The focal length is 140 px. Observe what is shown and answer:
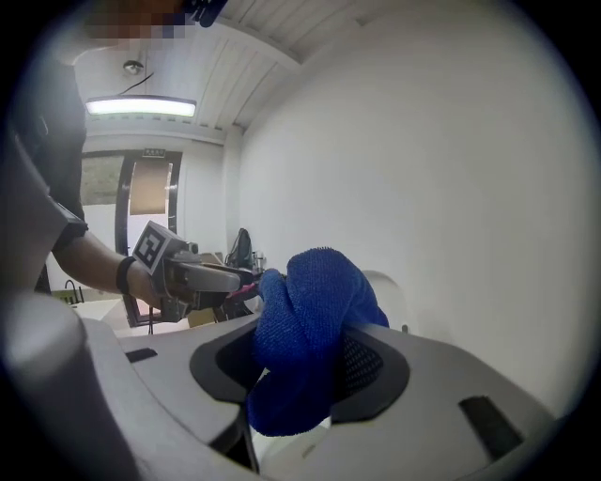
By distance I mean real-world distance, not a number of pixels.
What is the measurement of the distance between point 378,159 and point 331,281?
686 millimetres

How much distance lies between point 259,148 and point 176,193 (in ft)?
3.792

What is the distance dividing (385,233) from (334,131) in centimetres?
63.4

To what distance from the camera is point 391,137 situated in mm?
493

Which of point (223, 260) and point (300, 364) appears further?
point (223, 260)

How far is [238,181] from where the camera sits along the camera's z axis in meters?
1.598

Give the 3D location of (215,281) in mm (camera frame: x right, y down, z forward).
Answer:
(-116, 55, 169)

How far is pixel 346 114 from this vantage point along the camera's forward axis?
0.624m

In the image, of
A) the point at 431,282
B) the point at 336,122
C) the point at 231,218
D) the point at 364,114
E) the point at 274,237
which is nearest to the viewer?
the point at 431,282

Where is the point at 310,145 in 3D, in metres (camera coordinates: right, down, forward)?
(0.055, -0.614, 0.816)

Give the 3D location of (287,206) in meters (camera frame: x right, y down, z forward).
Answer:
(-0.100, -0.242, 0.993)

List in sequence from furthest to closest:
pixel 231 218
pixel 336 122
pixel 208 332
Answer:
pixel 231 218 > pixel 336 122 > pixel 208 332

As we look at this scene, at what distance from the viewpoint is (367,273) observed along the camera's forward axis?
47.8 centimetres

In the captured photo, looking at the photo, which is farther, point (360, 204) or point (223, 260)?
point (223, 260)

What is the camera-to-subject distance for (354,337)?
7.1 centimetres

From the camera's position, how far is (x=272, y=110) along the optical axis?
110.9 centimetres

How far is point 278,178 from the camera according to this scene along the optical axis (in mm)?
1058

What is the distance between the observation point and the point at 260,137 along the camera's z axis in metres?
1.256

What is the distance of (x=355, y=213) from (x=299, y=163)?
0.538 m

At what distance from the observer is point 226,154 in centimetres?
147.8

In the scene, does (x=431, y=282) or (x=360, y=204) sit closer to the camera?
(x=431, y=282)

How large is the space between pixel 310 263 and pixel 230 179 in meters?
1.845
